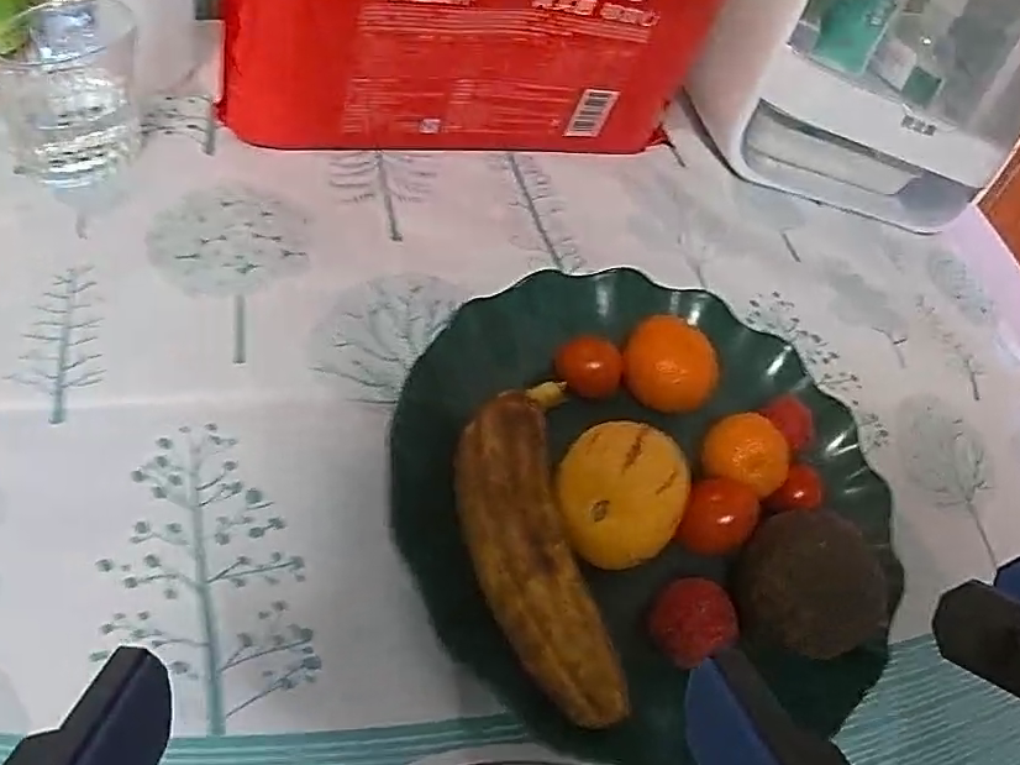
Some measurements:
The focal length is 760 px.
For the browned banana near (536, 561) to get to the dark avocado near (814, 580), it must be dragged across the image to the right.
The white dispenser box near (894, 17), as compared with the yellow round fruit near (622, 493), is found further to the right in the image.
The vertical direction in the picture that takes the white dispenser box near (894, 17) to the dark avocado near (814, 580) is down.
